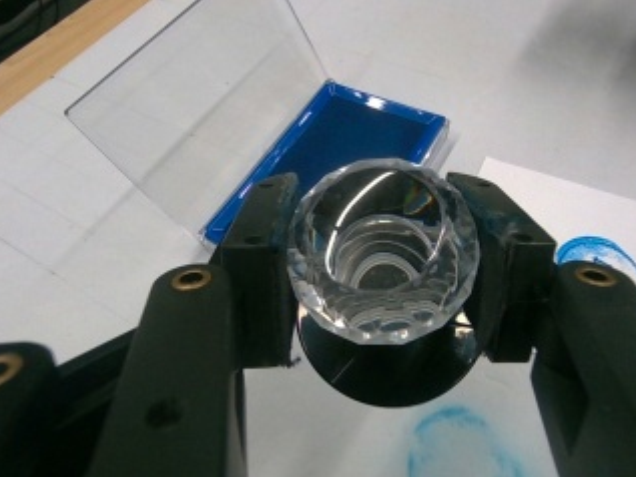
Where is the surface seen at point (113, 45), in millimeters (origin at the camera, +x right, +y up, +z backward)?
(-170, 161, -371)

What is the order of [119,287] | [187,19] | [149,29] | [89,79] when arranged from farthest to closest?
[149,29] > [89,79] > [119,287] > [187,19]

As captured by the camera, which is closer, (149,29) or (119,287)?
(119,287)

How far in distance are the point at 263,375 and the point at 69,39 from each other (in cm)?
39.1

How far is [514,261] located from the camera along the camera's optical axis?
0.261 ft

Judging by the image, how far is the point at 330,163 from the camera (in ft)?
0.82

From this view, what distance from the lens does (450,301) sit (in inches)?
3.53

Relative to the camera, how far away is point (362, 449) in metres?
0.18

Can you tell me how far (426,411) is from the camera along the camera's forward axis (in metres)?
0.19

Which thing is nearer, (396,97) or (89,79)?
(396,97)

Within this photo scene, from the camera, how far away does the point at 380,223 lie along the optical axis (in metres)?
0.10

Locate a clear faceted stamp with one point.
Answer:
(382, 255)

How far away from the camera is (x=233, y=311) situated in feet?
0.24

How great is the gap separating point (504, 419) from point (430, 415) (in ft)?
0.10

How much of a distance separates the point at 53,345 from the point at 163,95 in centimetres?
14.0

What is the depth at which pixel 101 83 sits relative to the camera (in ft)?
0.63

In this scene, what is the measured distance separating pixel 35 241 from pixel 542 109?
32.4cm

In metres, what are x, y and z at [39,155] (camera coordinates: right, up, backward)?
(-0.192, 0.058, -0.312)
